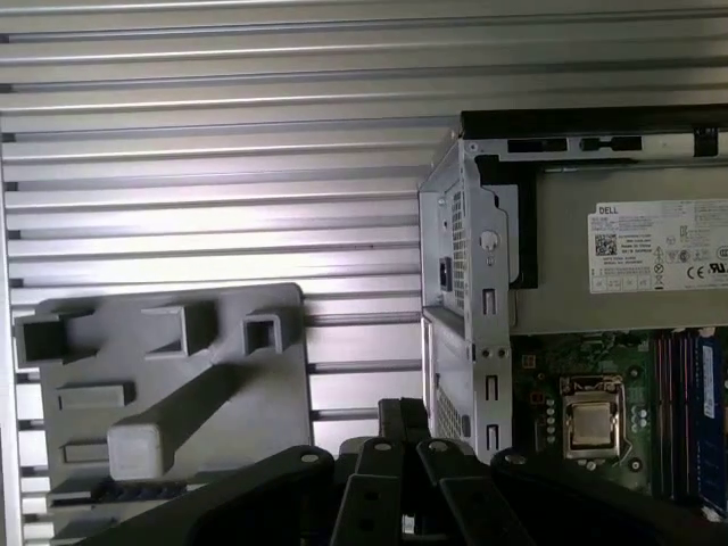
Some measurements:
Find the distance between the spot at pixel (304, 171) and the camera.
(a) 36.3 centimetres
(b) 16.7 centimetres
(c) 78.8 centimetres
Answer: (a)
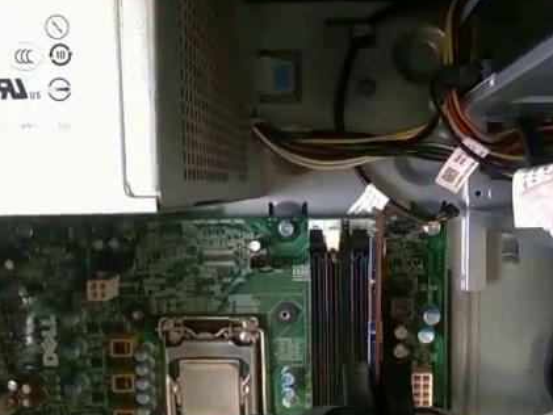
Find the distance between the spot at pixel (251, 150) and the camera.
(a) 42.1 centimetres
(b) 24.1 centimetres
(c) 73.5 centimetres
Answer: (b)
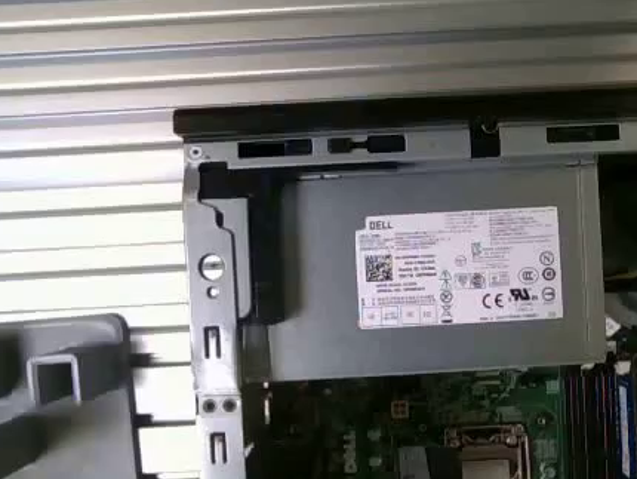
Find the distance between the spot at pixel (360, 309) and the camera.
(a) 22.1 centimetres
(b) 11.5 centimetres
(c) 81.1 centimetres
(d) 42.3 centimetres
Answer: (a)
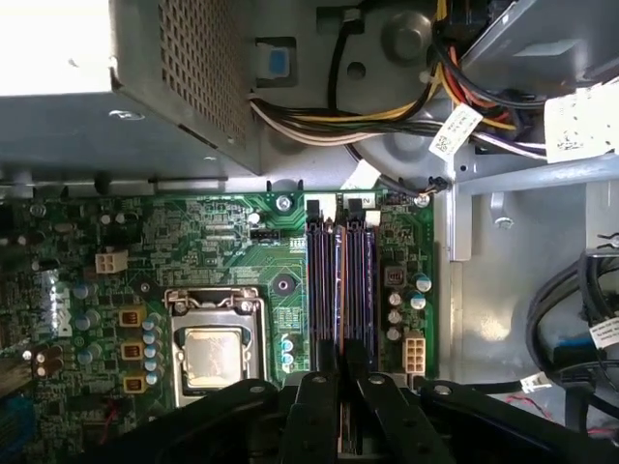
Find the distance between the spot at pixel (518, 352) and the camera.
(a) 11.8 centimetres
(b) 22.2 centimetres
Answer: (b)
